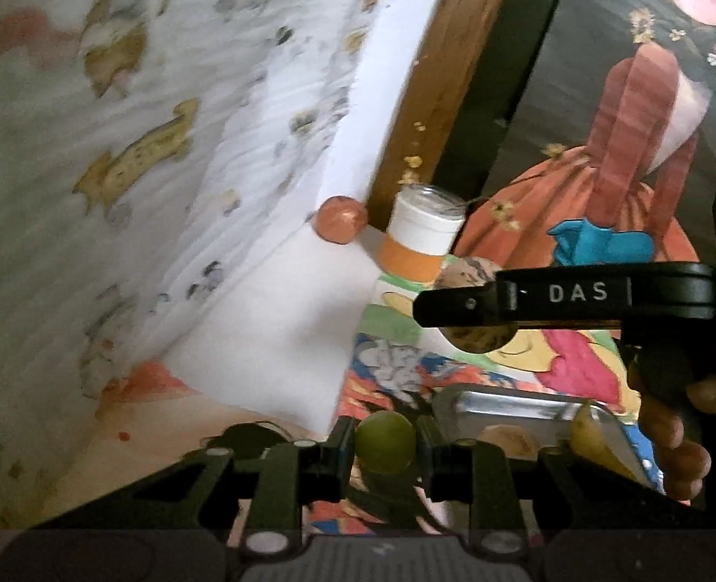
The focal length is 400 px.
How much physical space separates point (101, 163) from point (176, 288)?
12.3cm

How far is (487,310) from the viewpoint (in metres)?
0.162

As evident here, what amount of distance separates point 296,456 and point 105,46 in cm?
13.6

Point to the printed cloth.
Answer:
(137, 169)

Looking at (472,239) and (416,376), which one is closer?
(416,376)

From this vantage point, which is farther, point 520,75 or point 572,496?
point 520,75

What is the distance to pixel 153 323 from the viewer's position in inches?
8.31

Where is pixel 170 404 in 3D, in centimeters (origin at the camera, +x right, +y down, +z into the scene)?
(-12.1, 6.9, 23.0)

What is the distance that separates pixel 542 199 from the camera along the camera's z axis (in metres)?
0.720

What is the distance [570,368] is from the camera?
436 mm

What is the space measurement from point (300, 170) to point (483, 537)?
0.330 meters

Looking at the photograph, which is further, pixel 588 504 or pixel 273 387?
pixel 273 387

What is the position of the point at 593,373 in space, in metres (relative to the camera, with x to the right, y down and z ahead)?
(0.302, 0.101, 0.445)

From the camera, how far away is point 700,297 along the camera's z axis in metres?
0.100

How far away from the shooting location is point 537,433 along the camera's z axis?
307 mm

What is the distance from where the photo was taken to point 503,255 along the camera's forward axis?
0.789 meters

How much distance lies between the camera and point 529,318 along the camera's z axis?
0.137 metres

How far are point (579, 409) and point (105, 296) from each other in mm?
364
